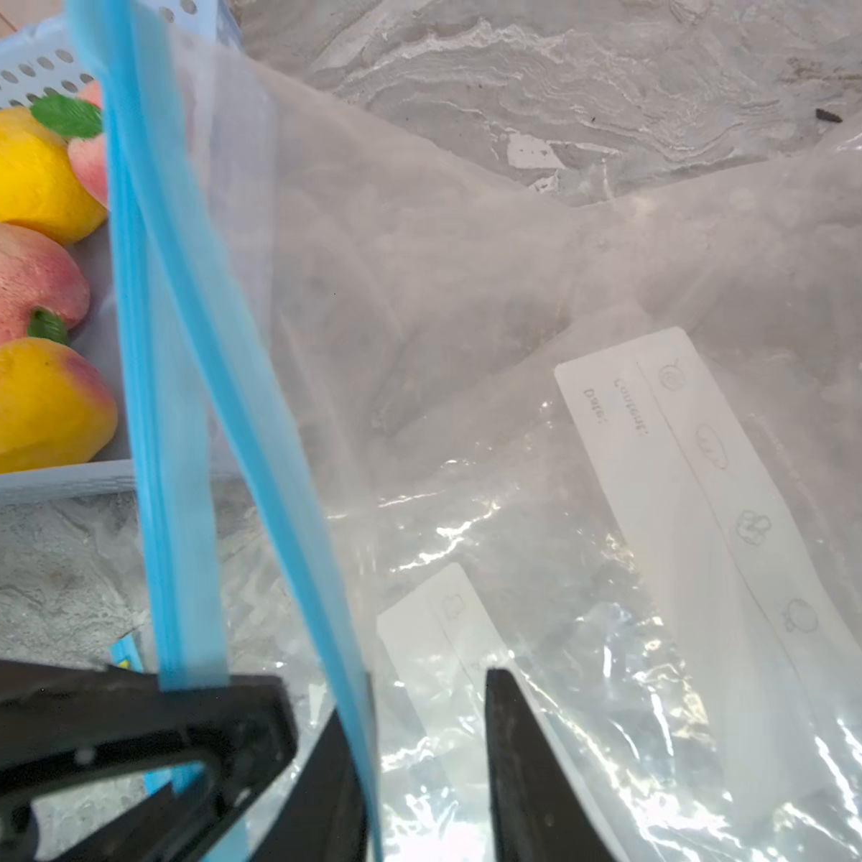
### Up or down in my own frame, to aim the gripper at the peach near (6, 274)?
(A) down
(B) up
B

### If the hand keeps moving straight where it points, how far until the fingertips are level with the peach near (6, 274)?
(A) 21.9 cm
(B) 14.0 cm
A

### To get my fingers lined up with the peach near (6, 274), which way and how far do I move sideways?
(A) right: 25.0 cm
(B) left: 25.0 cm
B

